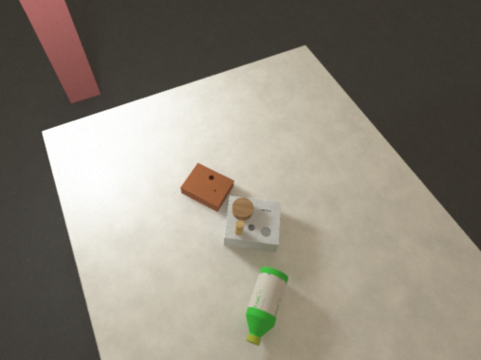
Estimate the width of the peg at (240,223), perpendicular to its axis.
0.8 inches.
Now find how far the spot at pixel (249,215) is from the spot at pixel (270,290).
7.0 inches.
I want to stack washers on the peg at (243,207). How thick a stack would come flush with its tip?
0.9 inches.
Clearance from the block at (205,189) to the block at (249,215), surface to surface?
0.6 inches.
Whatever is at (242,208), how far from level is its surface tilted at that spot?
0 deg.
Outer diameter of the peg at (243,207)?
2.1 inches.
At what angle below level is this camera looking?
61 deg.
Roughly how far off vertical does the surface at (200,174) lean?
90 deg.
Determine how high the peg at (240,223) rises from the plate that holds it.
1.9 inches.
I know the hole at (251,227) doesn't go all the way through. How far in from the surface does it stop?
0.7 inches.
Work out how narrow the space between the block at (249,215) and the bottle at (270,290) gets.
2.1 inches.
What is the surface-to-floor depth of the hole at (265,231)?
0.4 inches.
